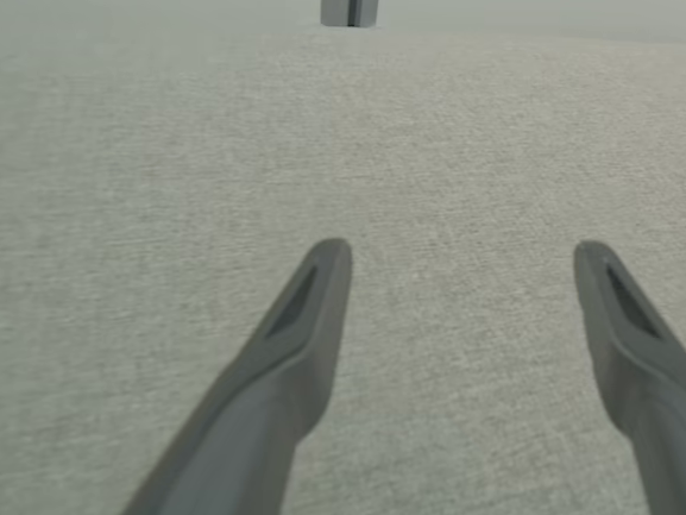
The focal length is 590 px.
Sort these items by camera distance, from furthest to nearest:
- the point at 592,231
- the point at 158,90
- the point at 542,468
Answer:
1. the point at 158,90
2. the point at 592,231
3. the point at 542,468

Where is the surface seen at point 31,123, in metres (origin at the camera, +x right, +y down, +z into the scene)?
(-0.118, -0.052, 0.252)

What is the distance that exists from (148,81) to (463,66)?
0.160 metres

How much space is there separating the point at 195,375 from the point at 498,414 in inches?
3.22

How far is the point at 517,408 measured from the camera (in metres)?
0.162

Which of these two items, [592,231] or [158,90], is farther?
[158,90]

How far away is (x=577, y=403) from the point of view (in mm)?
163

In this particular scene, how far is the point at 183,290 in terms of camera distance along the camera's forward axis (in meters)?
0.190

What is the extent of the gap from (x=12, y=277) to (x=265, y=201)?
0.076 meters

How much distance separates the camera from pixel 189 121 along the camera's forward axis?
0.843 ft

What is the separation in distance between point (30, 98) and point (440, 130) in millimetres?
169

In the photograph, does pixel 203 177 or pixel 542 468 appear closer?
pixel 542 468

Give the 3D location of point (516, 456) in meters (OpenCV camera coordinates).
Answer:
(0.045, 0.053, 0.152)

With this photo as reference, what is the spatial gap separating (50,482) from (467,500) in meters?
0.095

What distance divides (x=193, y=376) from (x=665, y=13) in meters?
0.770

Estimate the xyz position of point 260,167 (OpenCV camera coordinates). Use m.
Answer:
(-0.030, -0.035, 0.235)

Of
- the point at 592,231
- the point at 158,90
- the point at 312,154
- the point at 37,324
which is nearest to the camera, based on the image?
the point at 37,324

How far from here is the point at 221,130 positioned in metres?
0.254

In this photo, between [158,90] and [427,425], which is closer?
[427,425]

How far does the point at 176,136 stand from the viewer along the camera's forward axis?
0.248 m

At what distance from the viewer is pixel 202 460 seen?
0.071 metres

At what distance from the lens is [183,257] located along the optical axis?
19.9 cm

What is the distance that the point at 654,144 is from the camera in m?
0.267
